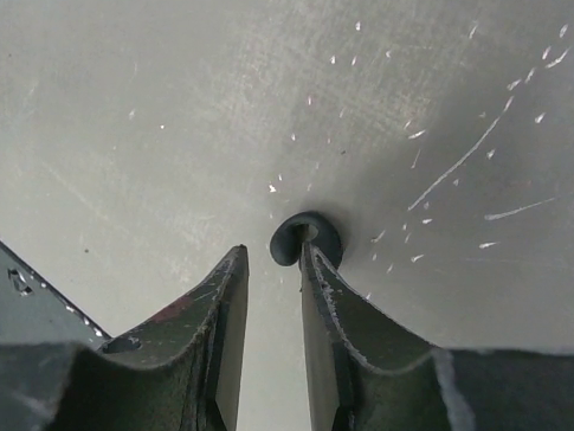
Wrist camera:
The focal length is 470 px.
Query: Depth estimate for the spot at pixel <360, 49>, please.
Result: ~14.1cm
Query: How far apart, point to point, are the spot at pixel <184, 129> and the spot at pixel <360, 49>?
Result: ~7.9cm
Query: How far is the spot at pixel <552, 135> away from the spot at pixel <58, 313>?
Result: ~26.5cm
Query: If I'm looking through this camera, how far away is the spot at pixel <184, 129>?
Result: ~18.4cm
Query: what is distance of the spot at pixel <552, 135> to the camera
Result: ~12.4cm
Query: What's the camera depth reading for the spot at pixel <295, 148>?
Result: ~16.3cm
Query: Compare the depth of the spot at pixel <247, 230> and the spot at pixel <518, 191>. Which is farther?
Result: The spot at pixel <247, 230>
